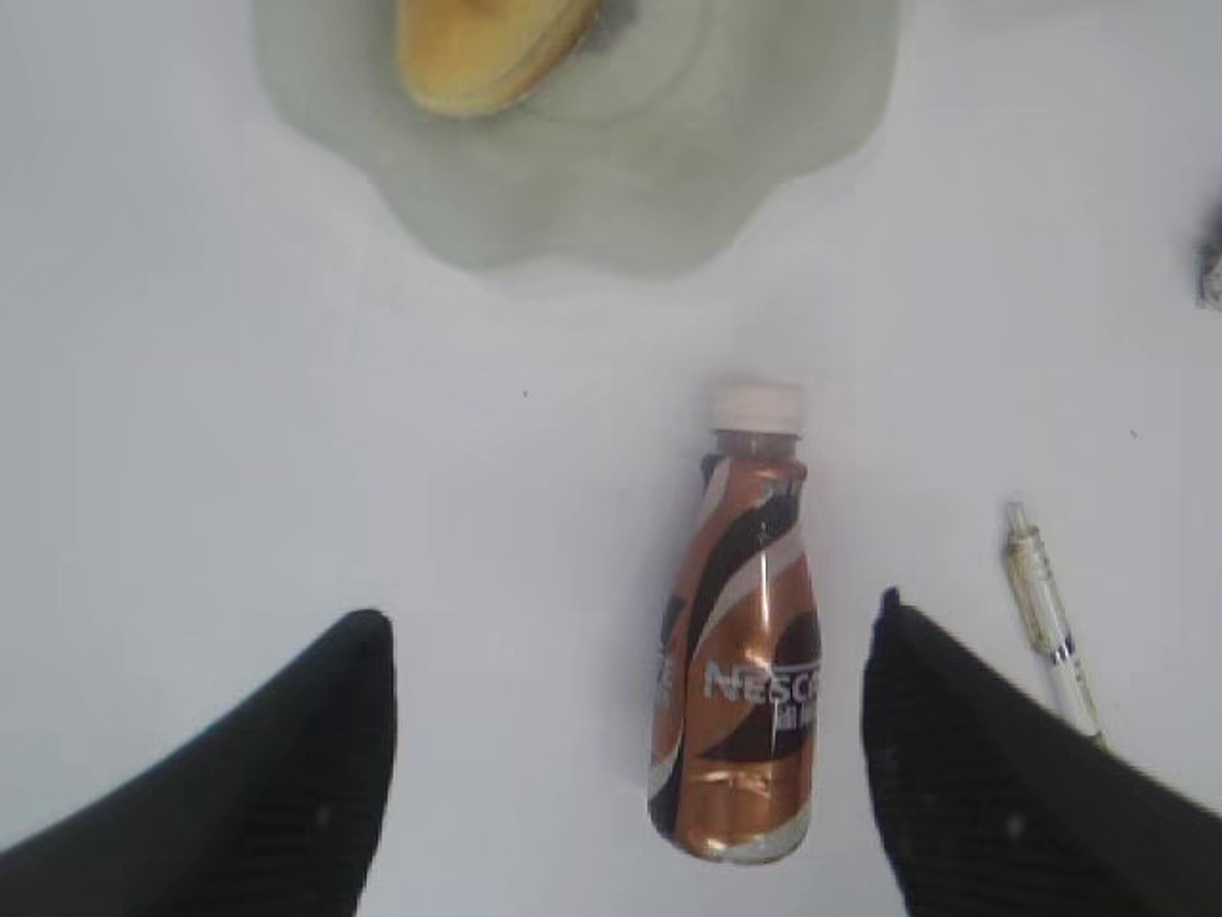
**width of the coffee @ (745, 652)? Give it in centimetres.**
5.3 cm

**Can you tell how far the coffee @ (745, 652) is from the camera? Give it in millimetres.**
310 mm

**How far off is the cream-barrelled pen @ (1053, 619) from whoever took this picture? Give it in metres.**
0.359 m

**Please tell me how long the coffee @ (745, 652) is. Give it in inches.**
6.3 in

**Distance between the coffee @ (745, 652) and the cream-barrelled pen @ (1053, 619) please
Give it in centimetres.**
13.2 cm

